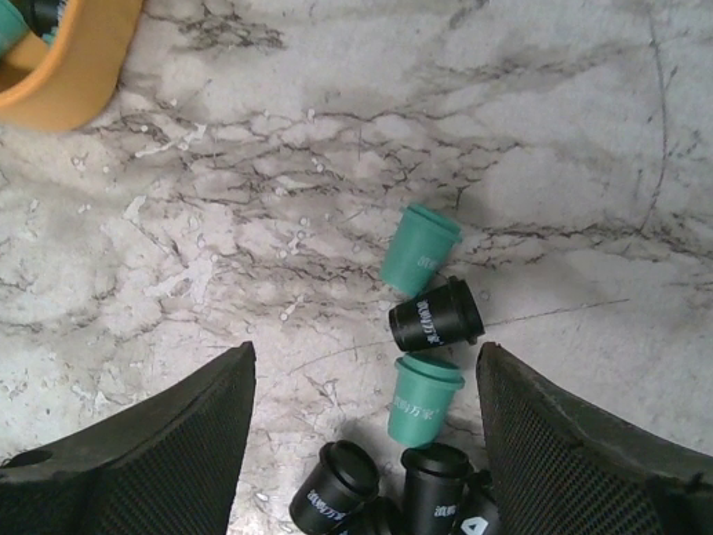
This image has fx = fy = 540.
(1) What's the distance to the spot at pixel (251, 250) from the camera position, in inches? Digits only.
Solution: 12.5
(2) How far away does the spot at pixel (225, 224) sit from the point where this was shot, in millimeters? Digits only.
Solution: 322
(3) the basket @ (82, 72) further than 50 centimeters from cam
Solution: nope
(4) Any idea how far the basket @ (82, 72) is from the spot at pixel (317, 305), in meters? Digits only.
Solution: 0.179
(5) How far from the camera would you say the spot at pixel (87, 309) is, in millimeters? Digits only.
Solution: 327
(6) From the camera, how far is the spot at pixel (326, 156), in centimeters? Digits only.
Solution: 31.9
